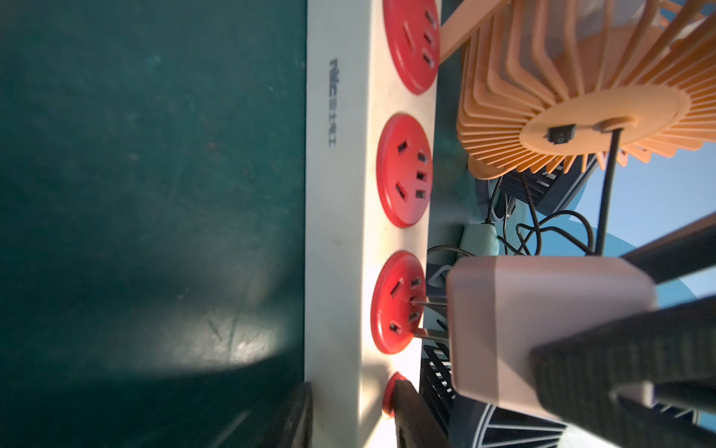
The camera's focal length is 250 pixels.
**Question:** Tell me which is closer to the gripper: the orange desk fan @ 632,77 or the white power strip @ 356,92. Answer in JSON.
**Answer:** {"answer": "white power strip"}

